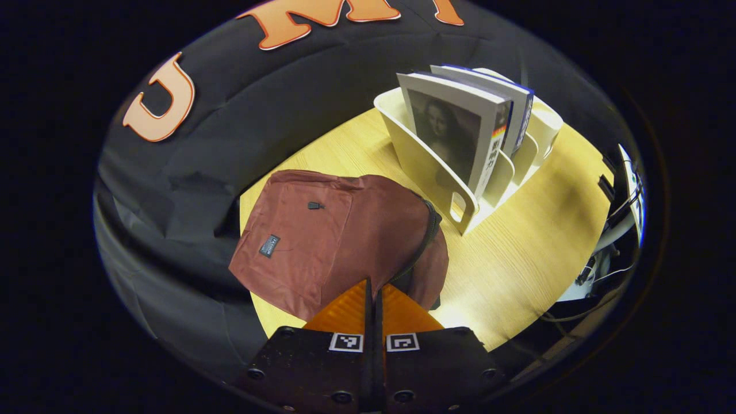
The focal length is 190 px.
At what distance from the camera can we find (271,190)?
36.8 cm

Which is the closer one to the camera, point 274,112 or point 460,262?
point 460,262

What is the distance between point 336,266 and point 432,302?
178 millimetres

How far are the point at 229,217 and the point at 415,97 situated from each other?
2.388 feet

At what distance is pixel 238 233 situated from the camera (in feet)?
1.88

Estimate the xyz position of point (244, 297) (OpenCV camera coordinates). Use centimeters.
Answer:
(-47.3, 38.3, 51.9)

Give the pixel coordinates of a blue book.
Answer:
[522,109]

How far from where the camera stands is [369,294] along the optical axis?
0.12m

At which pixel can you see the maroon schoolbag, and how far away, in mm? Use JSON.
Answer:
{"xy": [339, 230], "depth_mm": 332}

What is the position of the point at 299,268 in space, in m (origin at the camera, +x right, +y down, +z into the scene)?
(-0.128, 0.125, 0.317)

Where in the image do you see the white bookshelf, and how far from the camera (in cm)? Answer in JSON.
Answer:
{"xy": [425, 167], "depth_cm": 27.8}

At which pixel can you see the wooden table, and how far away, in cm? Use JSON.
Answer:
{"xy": [517, 248], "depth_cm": 26.0}

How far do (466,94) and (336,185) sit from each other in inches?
11.01

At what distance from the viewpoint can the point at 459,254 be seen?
11.82 inches

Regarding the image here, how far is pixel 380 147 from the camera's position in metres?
0.48

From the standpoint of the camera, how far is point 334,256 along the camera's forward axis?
1.054 feet

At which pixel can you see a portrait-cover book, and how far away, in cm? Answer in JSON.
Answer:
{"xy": [448, 129], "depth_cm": 21.2}

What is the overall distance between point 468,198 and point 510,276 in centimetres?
21.1

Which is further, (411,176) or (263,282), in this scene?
(411,176)

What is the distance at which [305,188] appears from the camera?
1.164 feet

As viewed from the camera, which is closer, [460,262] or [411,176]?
[460,262]

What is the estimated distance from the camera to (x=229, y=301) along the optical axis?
447mm
